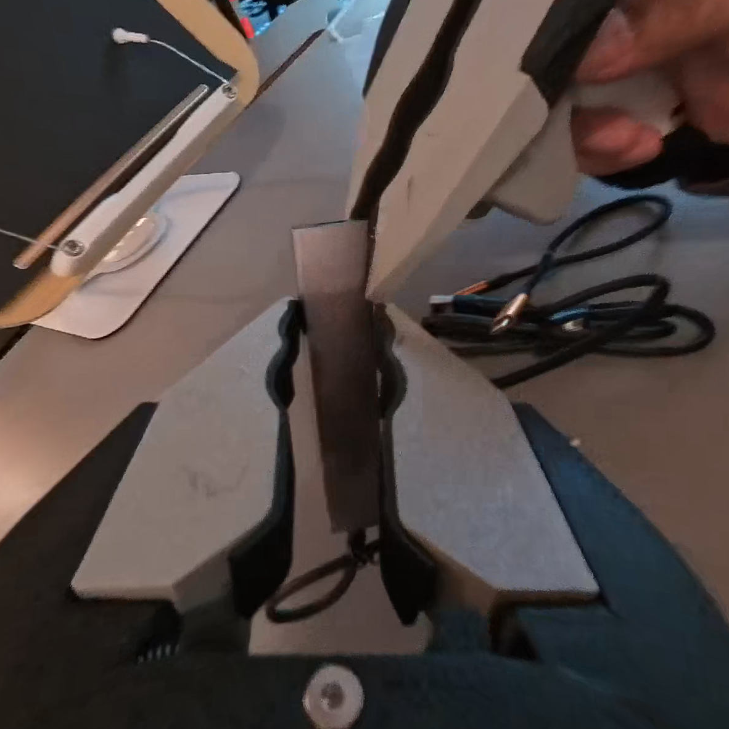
Prompt: How far away does the surface at column 565, row 496 sit from the point where this was shot?
(1) 8 centimeters
(2) 5 centimeters
(3) 3 centimeters
Response: 1

Prompt: Is it the surface at column 293, row 67 or the surface at column 87, row 346 that's farther from the camera?
(1) the surface at column 87, row 346
(2) the surface at column 293, row 67
Response: 2

Prompt: From the camera, how far is the surface at column 189, row 365?
(1) 51 centimeters
(2) 35 centimeters
(3) 74 centimeters
Response: 2

Prompt: The surface at column 174, row 191 — depth?
(1) 32 centimeters
(2) 53 centimeters
Response: 2

Prompt: How far does the surface at column 647, row 18 lie from the point of view of this shot?
(1) 13 centimeters
(2) 28 centimeters
(3) 60 centimeters
Response: 1

Prompt: In this picture, how far from the camera is the surface at column 675, row 457?
(1) 77 centimeters
(2) 21 centimeters
(3) 40 centimeters
Response: 2

